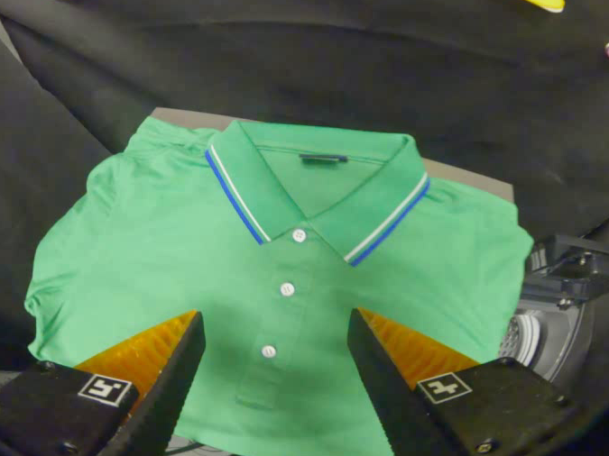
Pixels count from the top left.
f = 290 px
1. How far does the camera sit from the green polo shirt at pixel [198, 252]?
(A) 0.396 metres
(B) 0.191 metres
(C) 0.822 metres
B
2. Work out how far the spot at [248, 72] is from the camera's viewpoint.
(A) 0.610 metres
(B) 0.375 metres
A
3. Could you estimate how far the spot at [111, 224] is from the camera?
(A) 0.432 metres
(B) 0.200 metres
B
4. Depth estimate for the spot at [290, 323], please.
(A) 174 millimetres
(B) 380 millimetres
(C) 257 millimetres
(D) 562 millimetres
A
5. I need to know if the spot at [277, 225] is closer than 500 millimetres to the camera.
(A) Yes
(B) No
A
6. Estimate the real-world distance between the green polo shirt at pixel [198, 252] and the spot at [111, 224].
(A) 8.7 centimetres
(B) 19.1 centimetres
A
